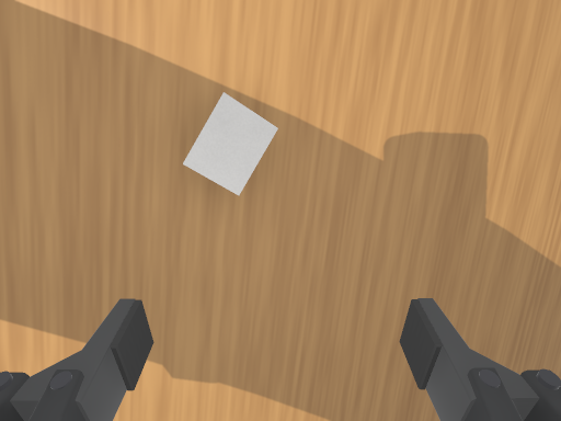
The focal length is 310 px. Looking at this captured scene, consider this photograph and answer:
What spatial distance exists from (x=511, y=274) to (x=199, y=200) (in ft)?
0.575

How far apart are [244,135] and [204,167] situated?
19 mm

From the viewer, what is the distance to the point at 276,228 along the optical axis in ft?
0.451

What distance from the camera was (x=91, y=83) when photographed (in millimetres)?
111

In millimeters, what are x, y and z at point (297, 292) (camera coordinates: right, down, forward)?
(8, 39, 146)

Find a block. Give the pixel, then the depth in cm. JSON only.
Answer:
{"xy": [230, 145], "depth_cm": 11.2}

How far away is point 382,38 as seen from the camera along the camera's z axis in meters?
0.132

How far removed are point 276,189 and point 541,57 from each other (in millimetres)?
148

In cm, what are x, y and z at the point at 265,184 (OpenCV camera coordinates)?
(-0.6, -1.1, 13.3)

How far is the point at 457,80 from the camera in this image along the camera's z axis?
144 millimetres

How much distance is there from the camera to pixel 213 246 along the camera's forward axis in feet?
0.435

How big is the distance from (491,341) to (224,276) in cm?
16.2

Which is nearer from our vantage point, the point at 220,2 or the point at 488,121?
the point at 220,2

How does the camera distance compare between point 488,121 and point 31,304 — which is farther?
point 488,121

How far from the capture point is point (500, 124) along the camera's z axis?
15.4 cm

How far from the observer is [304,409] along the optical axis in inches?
6.26

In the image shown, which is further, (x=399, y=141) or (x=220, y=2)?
(x=399, y=141)

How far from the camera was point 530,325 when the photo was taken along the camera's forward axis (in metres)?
0.185
